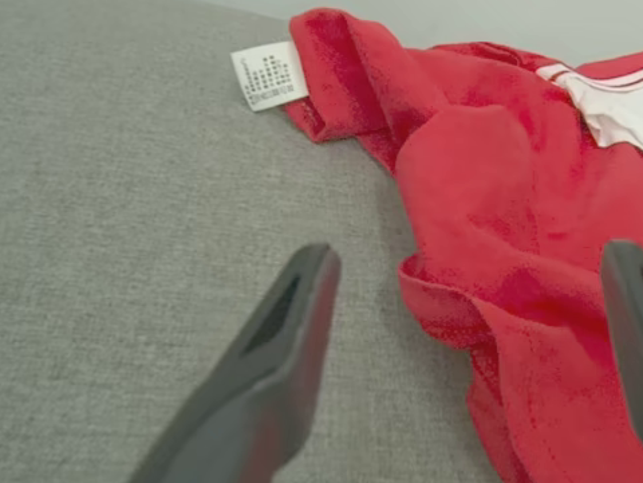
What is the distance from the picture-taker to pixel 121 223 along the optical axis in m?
0.213

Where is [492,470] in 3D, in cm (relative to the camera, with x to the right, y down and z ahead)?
(4.5, 6.0, 17.5)

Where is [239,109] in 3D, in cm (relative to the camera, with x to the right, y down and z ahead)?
(-3.3, -5.4, 27.6)

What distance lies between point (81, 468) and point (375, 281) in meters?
0.094

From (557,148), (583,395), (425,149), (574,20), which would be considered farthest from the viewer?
(574,20)

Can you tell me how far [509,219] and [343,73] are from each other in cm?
9.5

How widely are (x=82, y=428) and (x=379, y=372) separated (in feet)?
0.240

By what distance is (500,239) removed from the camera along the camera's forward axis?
205 mm

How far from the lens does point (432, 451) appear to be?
17.6 centimetres

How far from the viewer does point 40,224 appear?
20.8 centimetres

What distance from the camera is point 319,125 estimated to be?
0.882ft

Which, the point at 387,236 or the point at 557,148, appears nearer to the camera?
the point at 387,236

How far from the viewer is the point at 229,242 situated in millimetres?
216

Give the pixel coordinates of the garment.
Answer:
(614, 224)

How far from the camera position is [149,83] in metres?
0.279

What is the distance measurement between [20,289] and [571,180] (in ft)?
0.677

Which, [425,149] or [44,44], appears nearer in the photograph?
[425,149]

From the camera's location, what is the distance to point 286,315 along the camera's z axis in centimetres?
9.1
